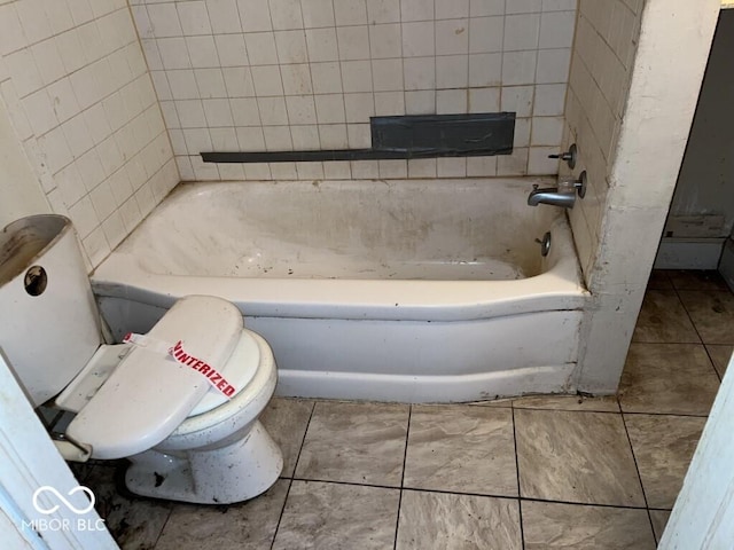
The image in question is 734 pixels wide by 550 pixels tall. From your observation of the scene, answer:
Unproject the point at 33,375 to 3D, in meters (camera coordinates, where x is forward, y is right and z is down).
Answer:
(1.23, -0.76, 0.23)

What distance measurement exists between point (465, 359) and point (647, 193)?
646mm

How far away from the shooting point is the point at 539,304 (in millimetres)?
1452

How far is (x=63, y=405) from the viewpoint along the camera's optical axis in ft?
4.25

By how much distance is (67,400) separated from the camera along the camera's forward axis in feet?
4.27

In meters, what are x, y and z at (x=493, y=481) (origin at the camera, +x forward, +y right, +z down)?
(1.44, 0.34, 0.55)

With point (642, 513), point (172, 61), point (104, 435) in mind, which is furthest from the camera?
point (172, 61)

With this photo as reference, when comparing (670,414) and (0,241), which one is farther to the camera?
(670,414)

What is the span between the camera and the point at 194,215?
210cm

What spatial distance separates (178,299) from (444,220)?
1035 mm

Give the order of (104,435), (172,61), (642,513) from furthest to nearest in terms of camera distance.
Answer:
(172,61), (642,513), (104,435)

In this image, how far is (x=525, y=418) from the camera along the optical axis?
1595 millimetres

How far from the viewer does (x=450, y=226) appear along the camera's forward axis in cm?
209

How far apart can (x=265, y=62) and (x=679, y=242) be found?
5.59 ft

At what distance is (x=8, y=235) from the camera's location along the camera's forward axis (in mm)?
1292

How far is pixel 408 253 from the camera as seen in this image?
216cm

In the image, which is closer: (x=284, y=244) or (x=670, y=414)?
(x=670, y=414)

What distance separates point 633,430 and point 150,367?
130 cm

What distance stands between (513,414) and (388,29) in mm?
1290

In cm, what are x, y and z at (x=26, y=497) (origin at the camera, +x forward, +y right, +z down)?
(65, -41, 27)

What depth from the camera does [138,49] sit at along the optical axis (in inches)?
76.2

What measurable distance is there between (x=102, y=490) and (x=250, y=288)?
70 centimetres

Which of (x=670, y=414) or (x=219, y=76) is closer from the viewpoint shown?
(x=670, y=414)
